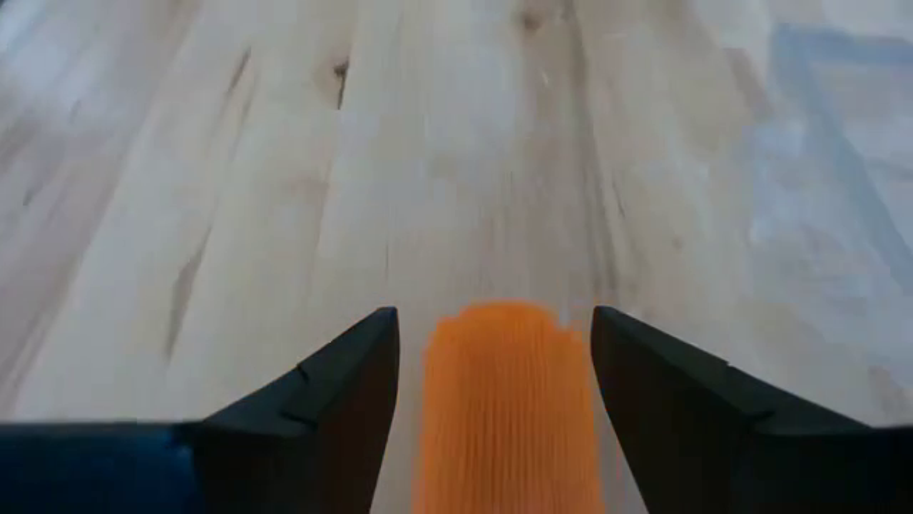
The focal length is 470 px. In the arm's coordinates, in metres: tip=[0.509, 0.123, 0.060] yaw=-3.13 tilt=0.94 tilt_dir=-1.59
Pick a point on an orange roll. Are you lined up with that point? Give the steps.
Orange roll: pixel (508, 457)
Where the gripper would land if lowered vertically: (485, 378)
Offset right in the image: about 0.006 m
Offset up in the image: about -0.021 m
Image right, in the arm's axes = (cos(yaw), sin(yaw)) = (cos(-3.13), sin(-3.13)) = (-1.000, -0.012)
Image up, in the arm's axes = (-sin(yaw), cos(yaw)) = (0.012, -1.000)
Move = offset right * image right + offset up * image up = 0.006 * (-1.000, -0.012) + (-0.021) * (0.012, -1.000) = (-0.006, 0.021) m
Goal = tip + move = (0.509, 0.123) + (-0.006, 0.021) = (0.503, 0.144) m
Distance to move = sqrt((-0.006)^2 + 0.021^2) = 0.022 m
Lined up (within 0.02 m)? 0.022 >= 0.02, so no
